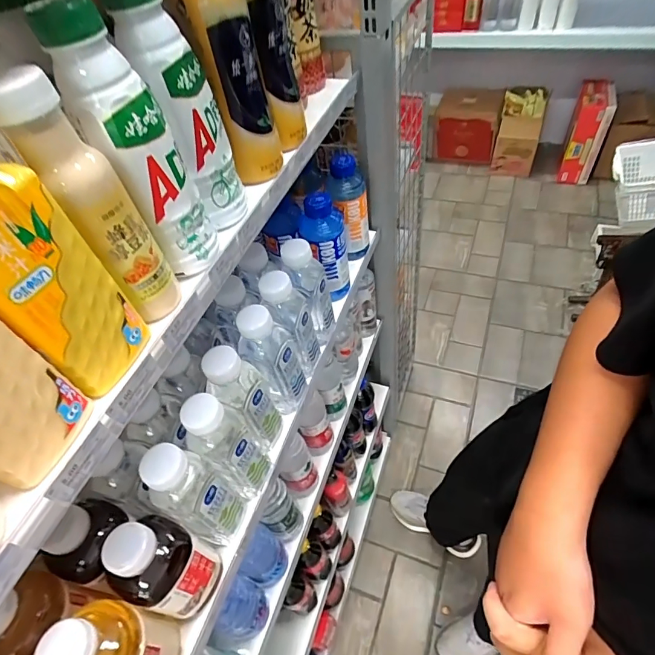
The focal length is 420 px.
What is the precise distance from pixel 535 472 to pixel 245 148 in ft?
1.380

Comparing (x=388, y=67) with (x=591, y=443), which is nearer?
(x=591, y=443)

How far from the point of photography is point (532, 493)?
1.206 feet

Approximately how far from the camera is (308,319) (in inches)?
22.17

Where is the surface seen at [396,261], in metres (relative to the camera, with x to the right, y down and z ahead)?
(0.178, -0.170, 1.074)

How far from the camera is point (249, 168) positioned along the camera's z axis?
1.475 feet

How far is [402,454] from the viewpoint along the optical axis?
158.7 cm

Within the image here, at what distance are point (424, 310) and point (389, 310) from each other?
86.2 cm

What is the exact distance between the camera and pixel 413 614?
1.285 metres

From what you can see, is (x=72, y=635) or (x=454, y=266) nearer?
(x=72, y=635)

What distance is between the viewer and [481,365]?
1799 millimetres

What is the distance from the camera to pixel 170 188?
1.055ft

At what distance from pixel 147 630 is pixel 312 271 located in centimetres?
42.6

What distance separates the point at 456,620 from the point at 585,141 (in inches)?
96.92

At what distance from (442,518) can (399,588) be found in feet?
1.050

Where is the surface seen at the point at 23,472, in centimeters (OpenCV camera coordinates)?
(-18.8, 9.0, 25.8)

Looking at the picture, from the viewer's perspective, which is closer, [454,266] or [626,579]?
[626,579]

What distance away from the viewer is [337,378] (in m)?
0.819

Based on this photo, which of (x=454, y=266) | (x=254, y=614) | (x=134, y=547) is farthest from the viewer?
(x=454, y=266)

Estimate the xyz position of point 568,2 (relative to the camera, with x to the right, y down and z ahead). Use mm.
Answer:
(1241, -1677, 2153)

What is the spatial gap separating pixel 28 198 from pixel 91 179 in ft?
0.172

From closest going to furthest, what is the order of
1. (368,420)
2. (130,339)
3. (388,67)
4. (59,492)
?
(59,492) → (130,339) → (388,67) → (368,420)

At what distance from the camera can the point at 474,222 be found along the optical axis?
2438 mm
